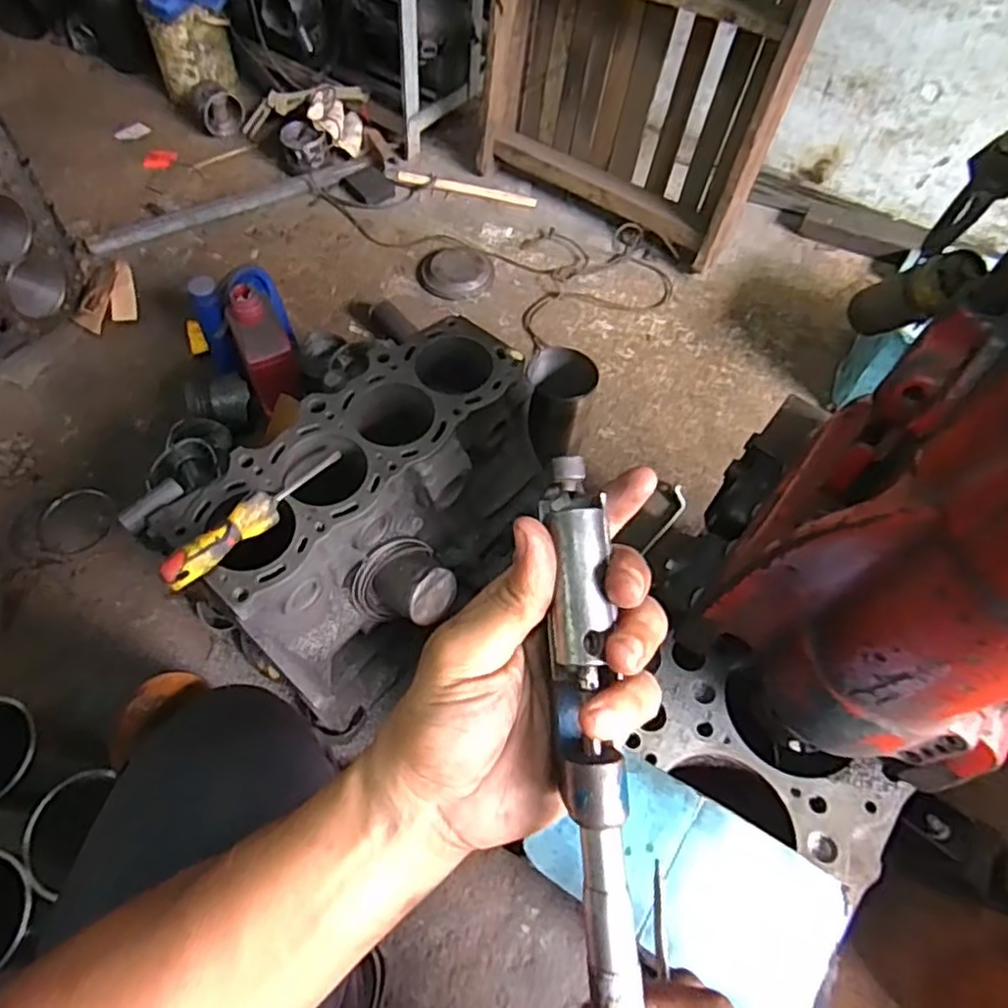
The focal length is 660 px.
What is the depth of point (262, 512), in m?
0.606
